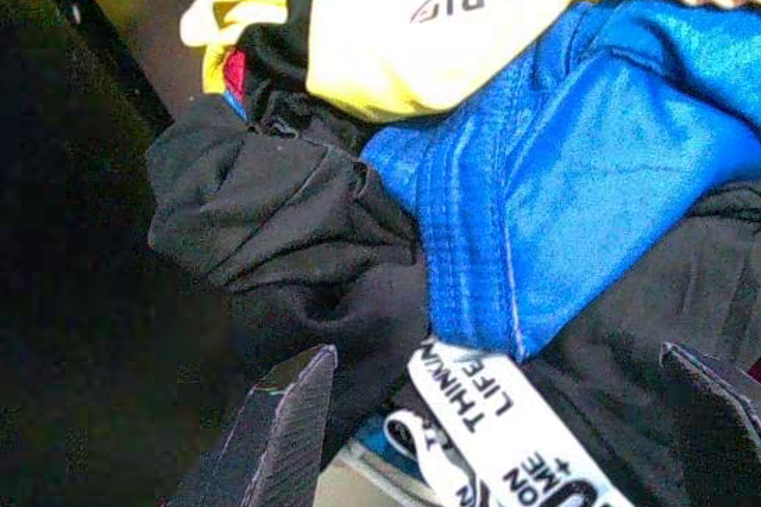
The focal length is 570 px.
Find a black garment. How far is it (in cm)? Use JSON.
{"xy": [270, 211], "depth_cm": 17.8}
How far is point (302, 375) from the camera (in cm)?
9.4
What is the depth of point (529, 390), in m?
0.188
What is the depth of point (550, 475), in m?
0.180
